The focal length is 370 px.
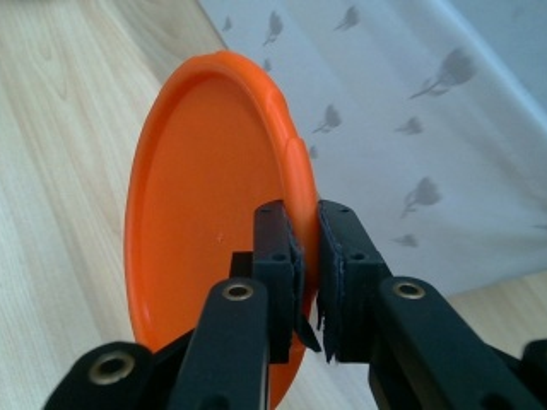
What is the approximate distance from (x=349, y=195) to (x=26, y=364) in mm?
262

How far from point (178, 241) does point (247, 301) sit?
0.154 meters

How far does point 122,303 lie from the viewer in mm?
274

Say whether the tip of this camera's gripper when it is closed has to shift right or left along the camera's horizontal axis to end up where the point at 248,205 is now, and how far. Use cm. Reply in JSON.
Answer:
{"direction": "left", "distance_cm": 1.9}

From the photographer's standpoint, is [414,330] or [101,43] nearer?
[414,330]

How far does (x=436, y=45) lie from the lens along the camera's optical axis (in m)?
0.199

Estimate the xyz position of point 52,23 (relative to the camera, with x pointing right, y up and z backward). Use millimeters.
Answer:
(-221, 182, -366)

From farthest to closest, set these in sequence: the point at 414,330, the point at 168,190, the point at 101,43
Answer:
the point at 101,43, the point at 168,190, the point at 414,330

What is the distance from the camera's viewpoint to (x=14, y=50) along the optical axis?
342mm

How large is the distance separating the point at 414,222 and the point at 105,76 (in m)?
0.308

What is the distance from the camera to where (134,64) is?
0.367m

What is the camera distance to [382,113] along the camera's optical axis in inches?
9.70

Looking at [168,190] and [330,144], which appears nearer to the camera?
[168,190]

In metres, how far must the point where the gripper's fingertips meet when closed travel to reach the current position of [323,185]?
0.226

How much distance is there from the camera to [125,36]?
38.1 centimetres

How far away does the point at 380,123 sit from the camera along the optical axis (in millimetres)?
252

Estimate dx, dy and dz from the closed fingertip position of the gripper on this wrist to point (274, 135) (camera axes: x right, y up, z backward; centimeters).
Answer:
(-0.8, 2.7, 0.0)

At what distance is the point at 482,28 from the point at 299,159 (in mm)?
449

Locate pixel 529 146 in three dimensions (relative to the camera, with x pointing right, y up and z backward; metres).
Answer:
(0.123, 0.028, -0.178)

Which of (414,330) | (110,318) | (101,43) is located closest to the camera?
(414,330)

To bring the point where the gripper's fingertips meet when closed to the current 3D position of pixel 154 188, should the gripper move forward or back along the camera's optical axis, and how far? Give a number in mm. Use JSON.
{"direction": "forward", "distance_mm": 119}

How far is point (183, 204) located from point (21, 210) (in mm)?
163

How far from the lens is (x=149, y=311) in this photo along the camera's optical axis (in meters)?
0.234

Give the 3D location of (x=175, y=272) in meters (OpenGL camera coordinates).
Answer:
(-0.057, -0.039, -0.215)

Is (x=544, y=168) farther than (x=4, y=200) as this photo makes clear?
No

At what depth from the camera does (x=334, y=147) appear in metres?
0.303

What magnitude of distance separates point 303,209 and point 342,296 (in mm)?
31
